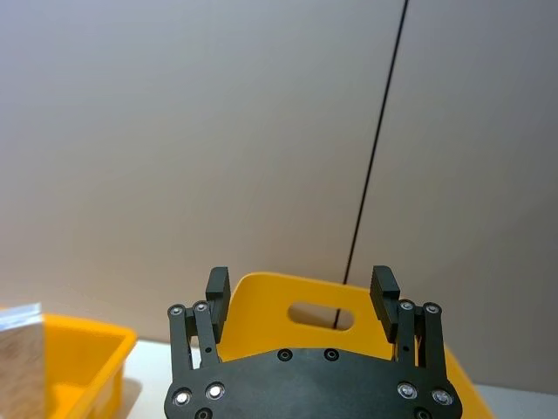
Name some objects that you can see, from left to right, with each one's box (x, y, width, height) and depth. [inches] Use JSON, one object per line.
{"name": "brown package", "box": [0, 304, 45, 115], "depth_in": 10.6}
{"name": "yellow plastic container", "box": [44, 314, 92, 105], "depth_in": 13.2}
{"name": "yellow plastic container", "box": [219, 272, 275, 147], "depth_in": 16.2}

